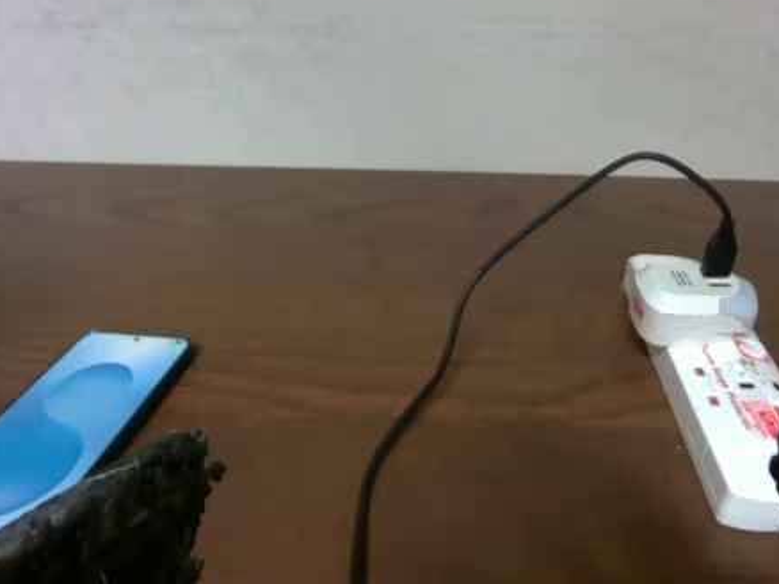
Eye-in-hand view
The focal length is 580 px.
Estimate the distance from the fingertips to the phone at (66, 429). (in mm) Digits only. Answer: 296
